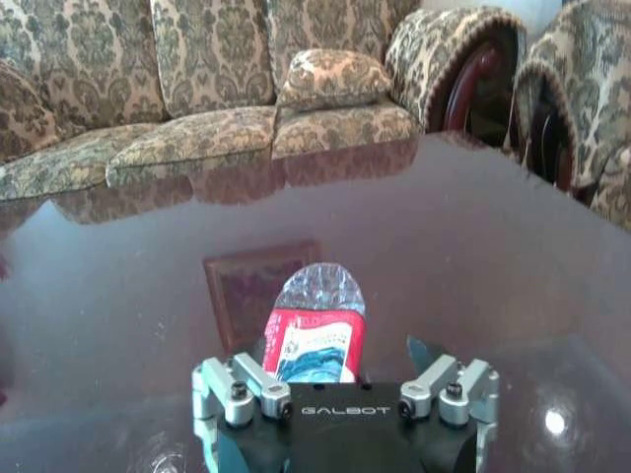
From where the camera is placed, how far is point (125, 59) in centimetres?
151.0

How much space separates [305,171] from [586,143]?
2.434 ft

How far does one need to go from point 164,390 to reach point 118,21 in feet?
5.493

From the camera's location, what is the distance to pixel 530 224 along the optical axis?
1.370 feet

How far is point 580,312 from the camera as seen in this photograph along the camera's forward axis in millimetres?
295

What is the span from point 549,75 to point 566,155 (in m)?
0.196

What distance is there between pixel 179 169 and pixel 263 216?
0.653 meters

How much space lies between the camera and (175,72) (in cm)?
152.8

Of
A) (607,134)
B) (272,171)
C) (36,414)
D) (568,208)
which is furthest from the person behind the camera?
(607,134)

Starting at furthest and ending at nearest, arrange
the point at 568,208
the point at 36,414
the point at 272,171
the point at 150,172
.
the point at 150,172 > the point at 272,171 > the point at 568,208 > the point at 36,414

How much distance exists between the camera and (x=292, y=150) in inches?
41.82

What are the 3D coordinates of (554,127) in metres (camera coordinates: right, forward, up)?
(0.716, 0.952, 0.258)

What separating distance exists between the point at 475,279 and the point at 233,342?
263 millimetres

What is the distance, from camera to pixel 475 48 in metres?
1.007

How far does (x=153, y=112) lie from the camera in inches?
61.48

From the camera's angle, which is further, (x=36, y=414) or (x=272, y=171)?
(x=272, y=171)

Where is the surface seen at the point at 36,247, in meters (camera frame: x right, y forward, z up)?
(-0.466, 0.533, -0.008)

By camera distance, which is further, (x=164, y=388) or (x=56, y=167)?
(x=56, y=167)

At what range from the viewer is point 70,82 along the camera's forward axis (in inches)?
59.27

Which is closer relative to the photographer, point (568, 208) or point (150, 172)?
point (568, 208)

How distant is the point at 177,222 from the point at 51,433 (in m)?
0.314

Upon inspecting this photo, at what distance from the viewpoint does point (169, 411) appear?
0.877ft

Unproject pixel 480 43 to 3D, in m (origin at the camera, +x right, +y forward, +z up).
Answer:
(0.519, 1.004, 0.469)
